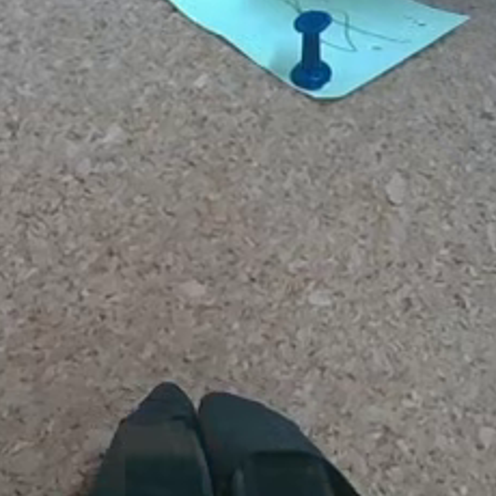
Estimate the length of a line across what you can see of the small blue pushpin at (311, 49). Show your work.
Actual size ≈ 1.4 cm
Endpoints: (311, 11), (311, 89)
Size in the image = 89 − 11 = 78 px
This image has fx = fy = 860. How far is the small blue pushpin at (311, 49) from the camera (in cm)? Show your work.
Distance from the camera = focal length × actual size / size in the image = 860 × 1.4 / 78 = 15.4 cm
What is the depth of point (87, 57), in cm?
15.6
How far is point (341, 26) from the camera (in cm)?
17.5
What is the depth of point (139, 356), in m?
0.114
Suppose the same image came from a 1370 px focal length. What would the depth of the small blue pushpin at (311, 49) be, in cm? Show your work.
Distance from the camera = focal length × actual size / size in the image = 1370 × 1.4 / 78 = 24.6 cm
